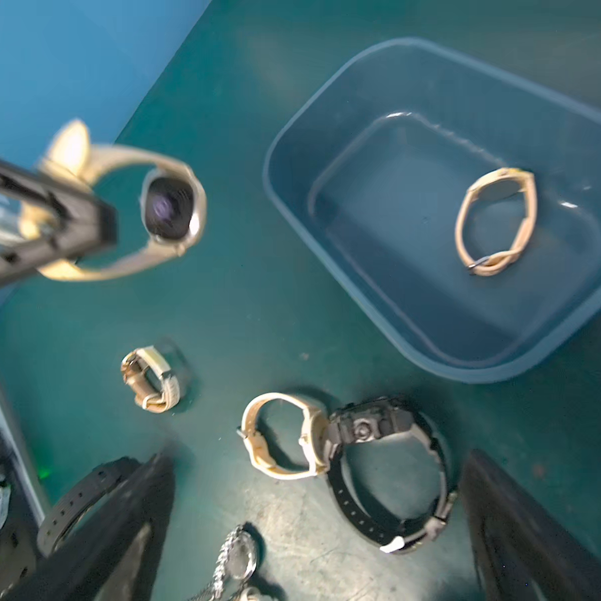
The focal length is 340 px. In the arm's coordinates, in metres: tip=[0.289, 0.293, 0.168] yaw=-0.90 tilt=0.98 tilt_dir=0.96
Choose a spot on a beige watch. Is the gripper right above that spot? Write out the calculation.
Beige watch: pixel (168, 211)
Going straight down, the gripper lands at: (410, 475)
Offset right in the picture ≈ -0.058 m
Offset up in the picture ≈ 0.092 m
Picture right, in the arm's axes = (cos(yaw), sin(yaw)) = (cos(-0.90), sin(-0.90)) = (0.622, -0.783)
Picture up, in the arm's axes = (-sin(yaw), cos(yaw)) = (0.783, 0.622)
Move = offset right * picture right + offset up * picture up = -0.058 * (0.622, -0.783) + 0.092 * (0.783, 0.622) = (0.036, 0.103) m
Target = tip + move = (0.289, 0.293) + (0.036, 0.103) = (0.325, 0.396) m
Length of the move = sqrt(0.036^2 + 0.103^2) = 0.109 m
Lined up (within 0.02 m)? 0.109 >= 0.02, so no
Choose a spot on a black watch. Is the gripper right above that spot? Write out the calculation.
Black watch: pixel (375, 432)
Going straight down, the gripper lands at: (410, 475)
Offset right in the picture ≈ -0.010 m
Offset up in the picture ≈ 0.022 m
Picture right, in the arm's axes = (cos(yaw), sin(yaw)) = (cos(-0.90), sin(-0.90)) = (0.622, -0.783)
Picture up, in the arm's axes = (-sin(yaw), cos(yaw)) = (0.783, 0.622)
Move = offset right * picture right + offset up * picture up = -0.010 * (0.622, -0.783) + 0.022 * (0.783, 0.622) = (0.011, 0.022) m
Target = tip + move = (0.289, 0.293) + (0.011, 0.022) = (0.300, 0.315) m
Length of the move = sqrt(0.011^2 + 0.022^2) = 0.025 m
Lined up (within 0.02 m)? 0.025 >= 0.02, so no
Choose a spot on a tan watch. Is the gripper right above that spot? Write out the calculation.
Tan watch: pixel (500, 224)
Going straight down, the gripper lands at: (410, 475)
Offset right in the picture ≈ 0.087 m
Offset up in the picture ≈ 0.156 m
Picture right, in the arm's axes = (cos(yaw), sin(yaw)) = (cos(-0.90), sin(-0.90)) = (0.622, -0.783)
Picture up, in the arm's axes = (-sin(yaw), cos(yaw)) = (0.783, 0.622)
Move = offset right * picture right + offset up * picture up = 0.087 * (0.622, -0.783) + 0.156 * (0.783, 0.622) = (0.176, 0.029) m
Target = tip + move = (0.289, 0.293) + (0.176, 0.029) = (0.465, 0.322) m
Length of the move = sqrt(0.176^2 + 0.029^2) = 0.178 m
Lined up (within 0.02 m)? 0.178 >= 0.02, so no
